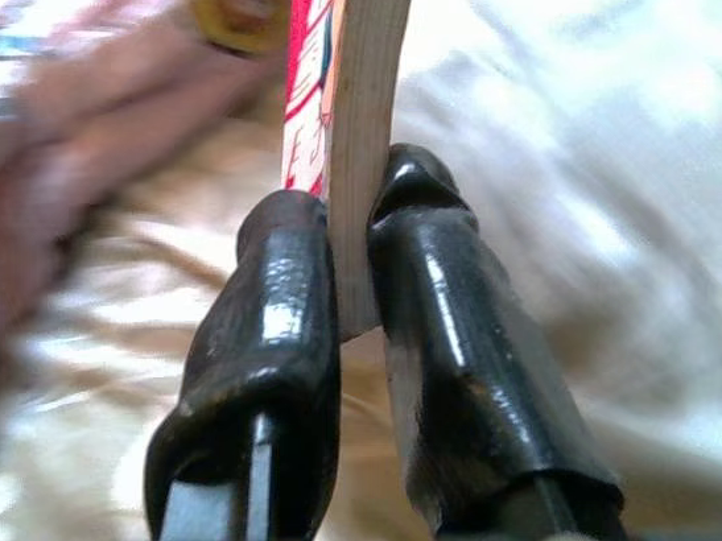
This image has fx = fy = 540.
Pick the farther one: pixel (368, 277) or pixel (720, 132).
pixel (720, 132)

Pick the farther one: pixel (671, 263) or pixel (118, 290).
pixel (118, 290)

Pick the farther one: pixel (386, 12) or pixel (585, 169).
pixel (585, 169)

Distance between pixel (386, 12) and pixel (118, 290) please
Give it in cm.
24.1

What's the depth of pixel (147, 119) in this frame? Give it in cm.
28.5

